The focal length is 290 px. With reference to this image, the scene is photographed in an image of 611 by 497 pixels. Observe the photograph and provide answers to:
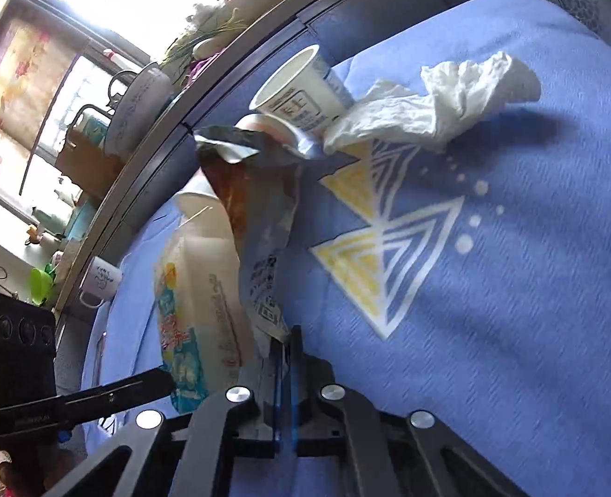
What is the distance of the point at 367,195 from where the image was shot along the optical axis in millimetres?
163

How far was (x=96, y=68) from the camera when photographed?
900 millimetres

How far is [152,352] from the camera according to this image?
275 millimetres

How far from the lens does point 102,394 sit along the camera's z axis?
0.10 m

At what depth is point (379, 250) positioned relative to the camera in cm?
14.4

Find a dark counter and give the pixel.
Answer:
[376,5]

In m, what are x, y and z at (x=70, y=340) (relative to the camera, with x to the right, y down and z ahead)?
(-1.062, 0.402, 0.915)

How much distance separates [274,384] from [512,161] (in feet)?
0.46

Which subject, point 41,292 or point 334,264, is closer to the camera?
point 334,264

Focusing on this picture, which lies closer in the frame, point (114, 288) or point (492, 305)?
point (492, 305)

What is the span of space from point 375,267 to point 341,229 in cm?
3.6

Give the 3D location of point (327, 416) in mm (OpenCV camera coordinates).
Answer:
(7, 50, 75)

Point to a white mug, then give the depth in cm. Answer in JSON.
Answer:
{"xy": [99, 280], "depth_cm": 50.3}

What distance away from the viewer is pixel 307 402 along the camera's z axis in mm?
79

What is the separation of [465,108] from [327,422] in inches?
5.50

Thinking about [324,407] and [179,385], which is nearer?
[324,407]

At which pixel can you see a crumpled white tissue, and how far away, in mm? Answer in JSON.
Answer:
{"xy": [436, 98], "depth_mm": 113}

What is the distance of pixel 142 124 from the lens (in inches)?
25.87

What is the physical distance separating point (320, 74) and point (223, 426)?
7.26 inches

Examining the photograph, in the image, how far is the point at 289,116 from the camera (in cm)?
17.5
